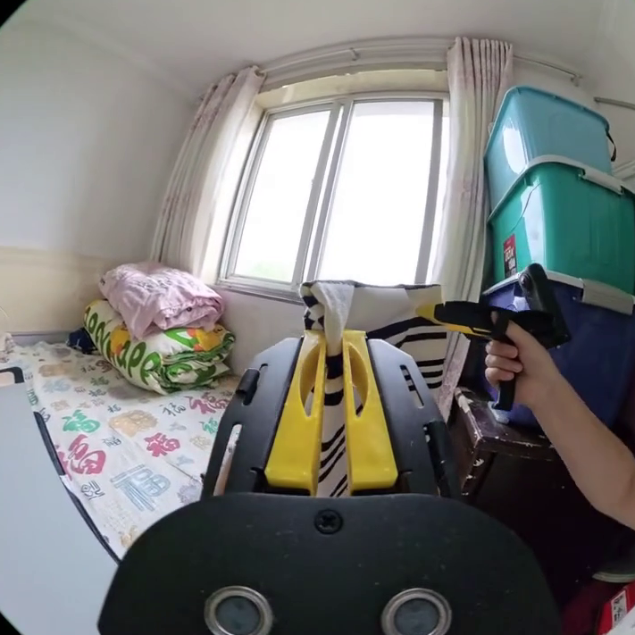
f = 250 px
* **depth reading for pixel (134, 227):** 1.84 meters.
* **camera proximity pixel (526, 177) vs pixel (413, 194):** Pixel (526, 177).
* **pixel (256, 221) z distance from camera:** 1.87 meters.
* **sensor-to-pixel (276, 197) distance:** 1.77 meters.
* **direct distance pixel (256, 221)–pixel (526, 177):** 1.76 meters.
* **pixel (153, 395) camera range:** 1.12 meters.
* **pixel (435, 113) depth value:** 1.17 meters.
